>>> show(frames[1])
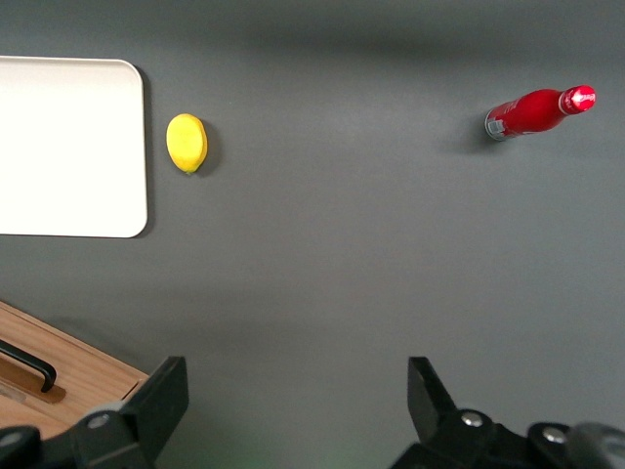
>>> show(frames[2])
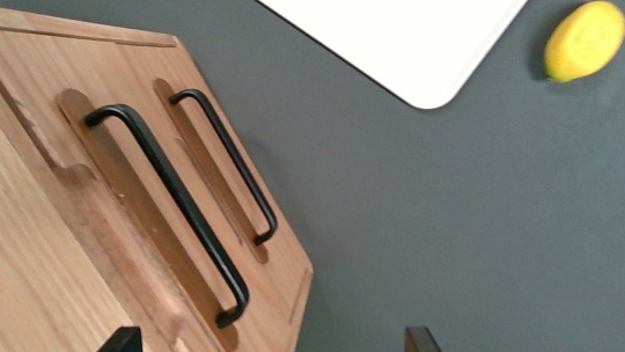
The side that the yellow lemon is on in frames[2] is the right.
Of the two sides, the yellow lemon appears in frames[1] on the left.
